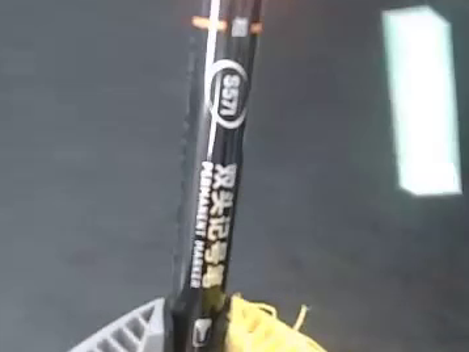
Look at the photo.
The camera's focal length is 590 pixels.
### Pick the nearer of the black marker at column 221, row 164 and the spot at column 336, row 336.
The black marker at column 221, row 164

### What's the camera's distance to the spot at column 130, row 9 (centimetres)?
26.9 centimetres

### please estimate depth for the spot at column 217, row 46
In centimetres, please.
10.8 centimetres

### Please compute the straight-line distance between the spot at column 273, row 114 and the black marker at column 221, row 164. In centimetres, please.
13.8 centimetres

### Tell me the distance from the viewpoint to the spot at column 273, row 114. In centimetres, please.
25.0 centimetres

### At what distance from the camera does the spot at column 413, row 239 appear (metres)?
0.234 metres

